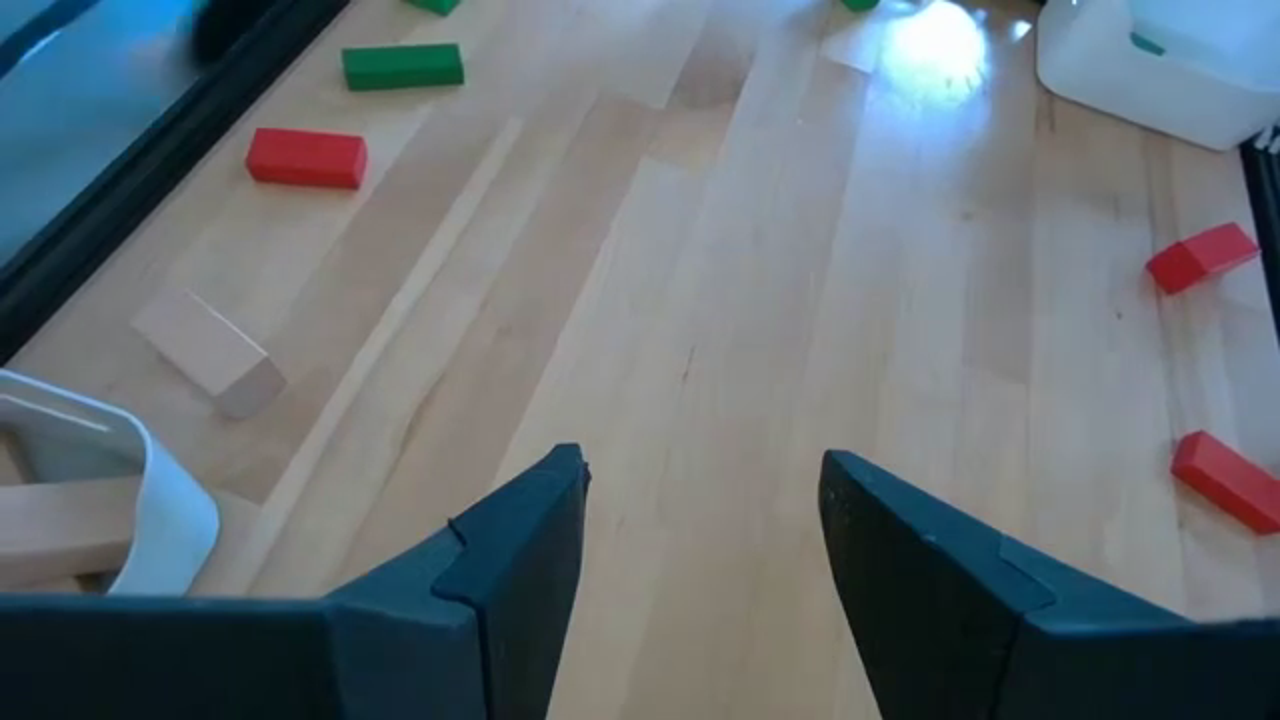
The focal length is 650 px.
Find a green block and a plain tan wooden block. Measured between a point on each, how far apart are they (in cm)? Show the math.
Green block: pixel (407, 67), depth: about 42.9 cm
Plain tan wooden block: pixel (203, 343), depth: about 30.4 cm
Offset across the image: about 19.5 cm
Depth offset = 42.9 - 30.4 = 12.5 cm
Distance = sqrt(offset across the image^2 + depth offset^2) = sqrt(19.5^2 + 12.5^2) = 23.2 cm
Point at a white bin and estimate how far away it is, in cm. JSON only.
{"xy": [1197, 91], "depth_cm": 51.5}
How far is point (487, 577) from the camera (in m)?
0.06
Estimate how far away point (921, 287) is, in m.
0.43
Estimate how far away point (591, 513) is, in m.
0.33
